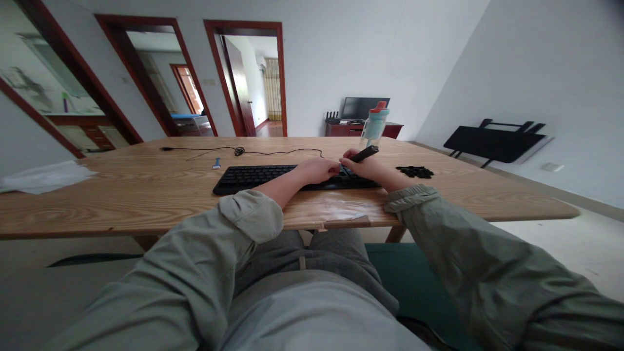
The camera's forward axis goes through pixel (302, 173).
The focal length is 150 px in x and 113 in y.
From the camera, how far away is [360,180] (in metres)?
0.401

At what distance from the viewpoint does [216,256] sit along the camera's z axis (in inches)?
7.17

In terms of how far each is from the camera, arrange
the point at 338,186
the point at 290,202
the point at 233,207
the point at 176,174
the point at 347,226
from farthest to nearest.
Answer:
the point at 176,174 → the point at 338,186 → the point at 290,202 → the point at 347,226 → the point at 233,207

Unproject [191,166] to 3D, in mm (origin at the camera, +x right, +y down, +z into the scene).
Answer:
(-357, -30, 486)

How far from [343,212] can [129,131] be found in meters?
3.142

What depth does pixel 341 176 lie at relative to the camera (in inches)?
15.99

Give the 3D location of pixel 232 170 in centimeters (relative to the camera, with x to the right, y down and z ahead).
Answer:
(-19.6, -1.0, 42.3)

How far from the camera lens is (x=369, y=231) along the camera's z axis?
2.698 ft

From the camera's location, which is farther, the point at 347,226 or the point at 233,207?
the point at 347,226

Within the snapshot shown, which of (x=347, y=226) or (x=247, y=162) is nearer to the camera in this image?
(x=347, y=226)

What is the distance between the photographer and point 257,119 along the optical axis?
14.492 ft

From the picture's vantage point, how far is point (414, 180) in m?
0.418

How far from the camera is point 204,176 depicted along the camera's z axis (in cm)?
43.0

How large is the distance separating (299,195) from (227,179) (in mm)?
193

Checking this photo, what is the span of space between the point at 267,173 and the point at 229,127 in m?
2.649

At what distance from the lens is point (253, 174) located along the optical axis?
40.6 cm

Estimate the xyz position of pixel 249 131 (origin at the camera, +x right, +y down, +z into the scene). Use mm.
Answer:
(-1067, -1125, 3060)

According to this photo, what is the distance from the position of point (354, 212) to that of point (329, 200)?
62 millimetres

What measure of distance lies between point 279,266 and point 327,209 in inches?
10.06

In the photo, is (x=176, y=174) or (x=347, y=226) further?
(x=176, y=174)

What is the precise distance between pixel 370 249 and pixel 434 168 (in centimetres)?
47.1

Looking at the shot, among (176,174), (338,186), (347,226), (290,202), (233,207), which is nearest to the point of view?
(233,207)

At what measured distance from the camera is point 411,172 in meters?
0.455
